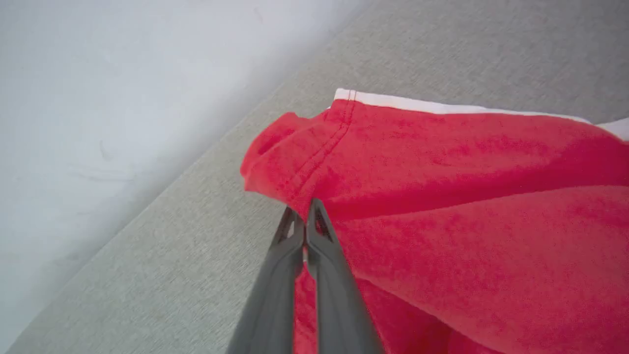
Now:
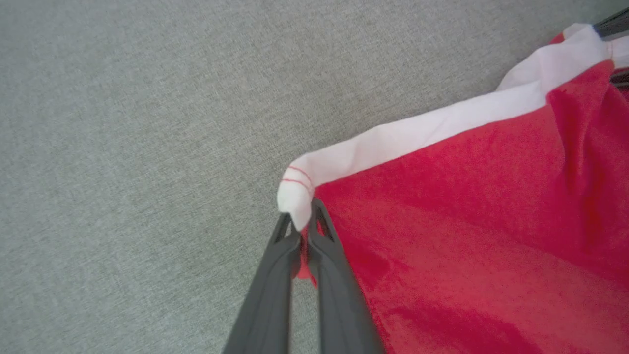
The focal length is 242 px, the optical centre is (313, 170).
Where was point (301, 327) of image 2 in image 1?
out of view
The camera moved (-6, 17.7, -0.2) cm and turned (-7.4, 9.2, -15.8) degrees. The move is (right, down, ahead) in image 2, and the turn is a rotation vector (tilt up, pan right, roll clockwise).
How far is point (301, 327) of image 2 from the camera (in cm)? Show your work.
Match in image 1: out of view, so can't triangulate
Estimated depth: about 13.1 cm
